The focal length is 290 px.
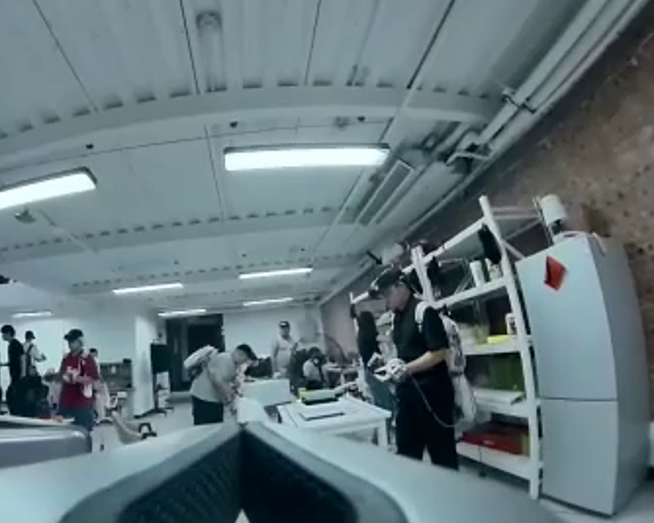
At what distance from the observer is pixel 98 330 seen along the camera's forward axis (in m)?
3.741

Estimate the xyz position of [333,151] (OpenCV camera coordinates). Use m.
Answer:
(0.067, -0.776, 2.089)

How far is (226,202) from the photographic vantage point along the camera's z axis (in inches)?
125.44

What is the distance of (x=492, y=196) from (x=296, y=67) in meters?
2.055

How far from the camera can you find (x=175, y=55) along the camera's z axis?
1419mm

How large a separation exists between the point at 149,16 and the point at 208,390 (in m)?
3.409

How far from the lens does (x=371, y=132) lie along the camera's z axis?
8.414 feet

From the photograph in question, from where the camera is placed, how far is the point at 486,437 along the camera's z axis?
217.3cm

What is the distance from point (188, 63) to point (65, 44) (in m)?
0.743

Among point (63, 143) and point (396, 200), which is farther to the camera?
point (396, 200)

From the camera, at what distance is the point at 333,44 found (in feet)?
5.477

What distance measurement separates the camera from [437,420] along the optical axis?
1.765 metres

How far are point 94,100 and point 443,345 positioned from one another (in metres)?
2.750

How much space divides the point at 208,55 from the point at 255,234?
233.9cm

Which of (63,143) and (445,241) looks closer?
(63,143)

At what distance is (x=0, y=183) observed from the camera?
5.266 feet

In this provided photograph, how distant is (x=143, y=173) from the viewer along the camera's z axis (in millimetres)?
2314

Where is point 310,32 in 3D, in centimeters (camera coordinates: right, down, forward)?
(-2.8, -135.9, 155.4)

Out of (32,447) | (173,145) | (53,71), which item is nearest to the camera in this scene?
(32,447)

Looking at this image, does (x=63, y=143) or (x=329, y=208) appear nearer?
(x=63, y=143)

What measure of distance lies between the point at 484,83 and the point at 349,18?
4.275ft

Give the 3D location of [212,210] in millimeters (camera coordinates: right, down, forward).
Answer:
(-1316, -619, 3268)

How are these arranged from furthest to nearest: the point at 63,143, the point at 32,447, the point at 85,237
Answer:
the point at 85,237, the point at 63,143, the point at 32,447
